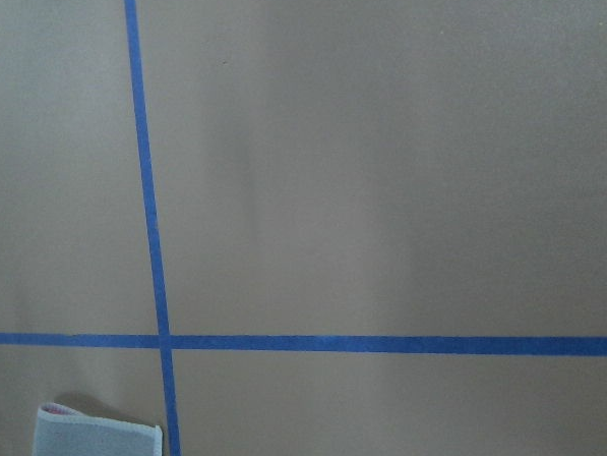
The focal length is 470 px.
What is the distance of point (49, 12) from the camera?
1.220 ft

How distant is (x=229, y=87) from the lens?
31.1cm

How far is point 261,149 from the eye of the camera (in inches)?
11.97

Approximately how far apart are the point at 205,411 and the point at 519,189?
0.248 metres

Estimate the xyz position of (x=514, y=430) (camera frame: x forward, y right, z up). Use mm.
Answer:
(253, 114, -109)

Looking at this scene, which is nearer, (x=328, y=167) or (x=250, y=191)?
(x=328, y=167)

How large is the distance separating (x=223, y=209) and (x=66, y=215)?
5.77 inches

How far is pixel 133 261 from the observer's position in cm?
34.8

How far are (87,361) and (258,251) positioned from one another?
0.179m

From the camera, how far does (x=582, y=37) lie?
233 millimetres

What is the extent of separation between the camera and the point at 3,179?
0.400 metres

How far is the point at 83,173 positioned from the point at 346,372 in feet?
0.816

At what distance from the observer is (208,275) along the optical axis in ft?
1.058

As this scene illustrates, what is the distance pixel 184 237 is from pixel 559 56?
25.0cm

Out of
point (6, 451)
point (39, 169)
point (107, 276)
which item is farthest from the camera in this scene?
point (6, 451)

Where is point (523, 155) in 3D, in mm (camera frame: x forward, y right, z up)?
(246, 114, 38)

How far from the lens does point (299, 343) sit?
29.9cm

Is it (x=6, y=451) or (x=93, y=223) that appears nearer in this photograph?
(x=93, y=223)

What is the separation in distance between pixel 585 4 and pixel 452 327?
0.583 ft

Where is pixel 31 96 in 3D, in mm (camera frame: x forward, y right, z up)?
(383, -225, 109)

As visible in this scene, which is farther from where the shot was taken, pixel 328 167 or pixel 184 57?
pixel 184 57

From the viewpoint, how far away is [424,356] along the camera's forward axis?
10.62 inches

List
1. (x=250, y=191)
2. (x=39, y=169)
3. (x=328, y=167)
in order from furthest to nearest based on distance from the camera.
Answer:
(x=39, y=169) > (x=250, y=191) > (x=328, y=167)
